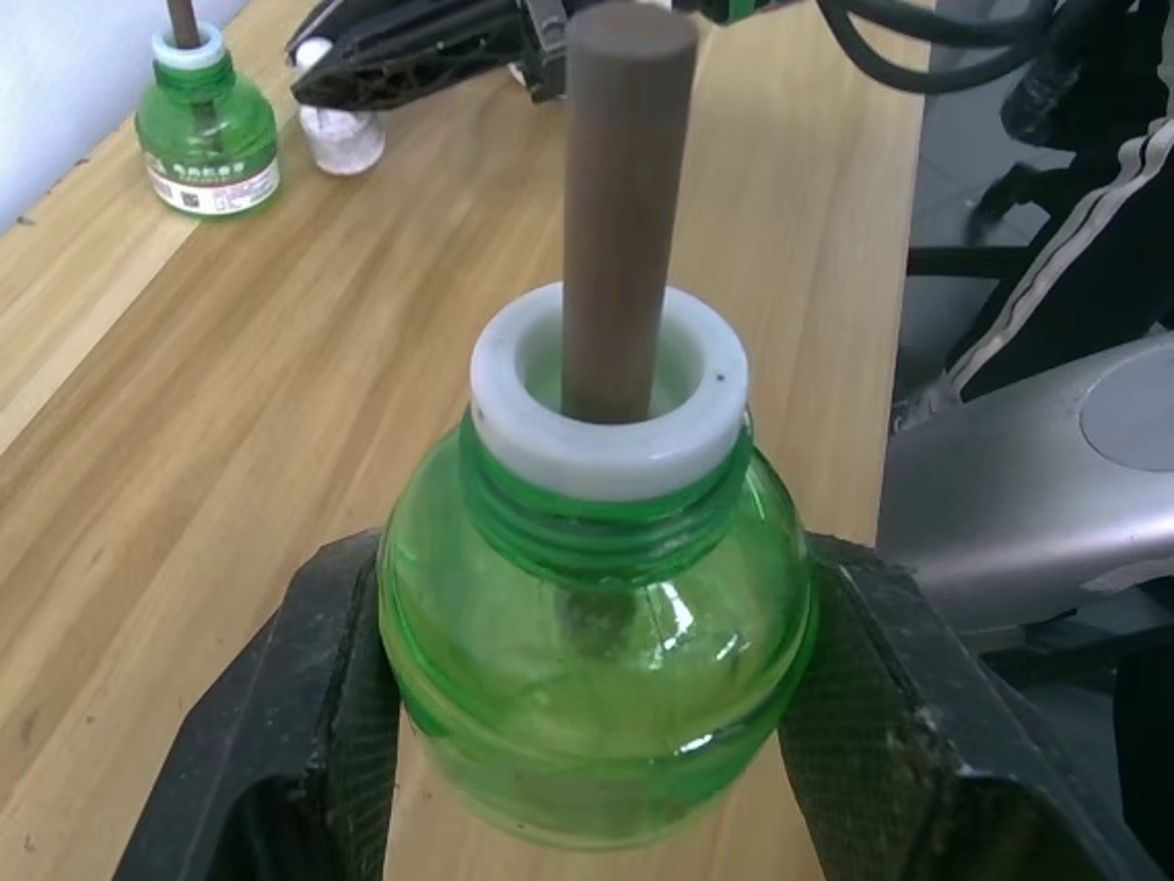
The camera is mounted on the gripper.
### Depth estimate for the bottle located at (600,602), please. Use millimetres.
66mm

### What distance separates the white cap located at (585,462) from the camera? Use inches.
2.2in

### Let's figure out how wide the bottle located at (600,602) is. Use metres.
0.041m

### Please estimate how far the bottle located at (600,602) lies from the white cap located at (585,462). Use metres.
0.014m

